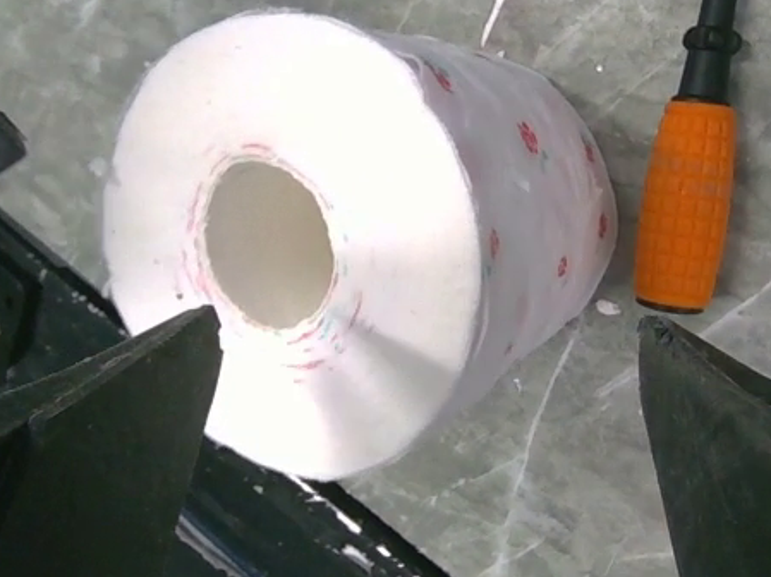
Swiping the screwdriver at <692, 151> away from the gripper: right or left, from the camera's view?
A. right
B. left
-> A. right
Between the claim that the white paper towel roll at <359, 194> is further left than the screwdriver at <692, 151> and the claim that the screwdriver at <692, 151> is further left than the white paper towel roll at <359, 194>, which is mistaken, the second claim or the first claim?
A. the second claim
B. the first claim
-> A. the second claim
